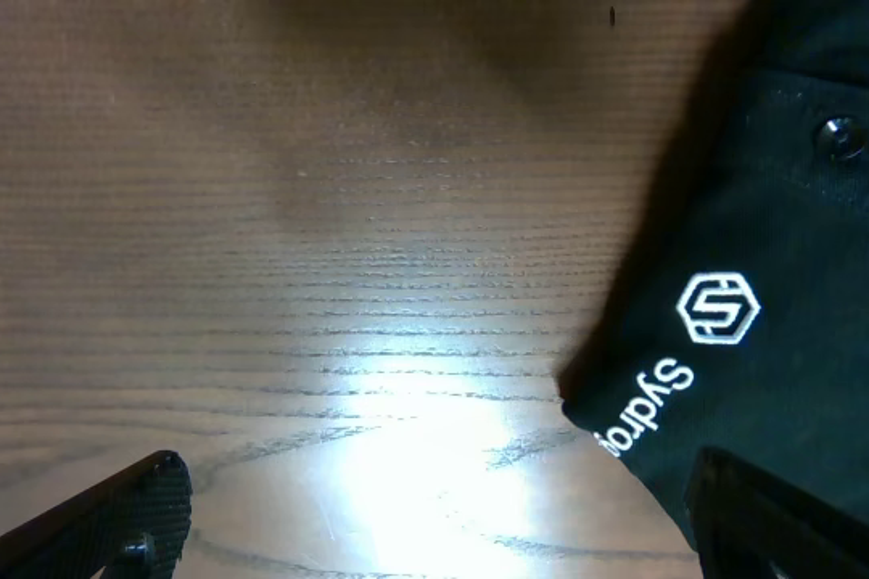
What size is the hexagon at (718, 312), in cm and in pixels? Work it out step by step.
Physical size ~ 2.2 cm
Opposite edges: (718, 272), (718, 344)
Size in the image = 344 - 272 = 72 px
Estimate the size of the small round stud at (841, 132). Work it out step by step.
Physical size ~ 1.2 cm
Opposite edges: (841, 116), (841, 161)
Size in the image = 161 - 116 = 45 px
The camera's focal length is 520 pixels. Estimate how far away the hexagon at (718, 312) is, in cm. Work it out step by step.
Distance from the camera = focal length * physical size / size in the image = 520 * 2.2 / 72 = 15.9 cm
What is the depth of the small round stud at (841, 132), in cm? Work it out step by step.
Distance from the camera = focal length * physical size / size in the image = 520 * 1.2 / 45 = 13.9 cm
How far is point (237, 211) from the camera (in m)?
0.180
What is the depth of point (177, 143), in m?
0.173
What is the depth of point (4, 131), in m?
0.169
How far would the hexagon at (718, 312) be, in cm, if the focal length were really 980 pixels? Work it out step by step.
Distance from the camera = focal length * physical size / size in the image = 980 * 2.2 / 72 = 29.9 cm
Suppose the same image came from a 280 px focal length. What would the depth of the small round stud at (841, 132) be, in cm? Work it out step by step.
Distance from the camera = focal length * physical size / size in the image = 280 * 1.2 / 45 = 7.5 cm
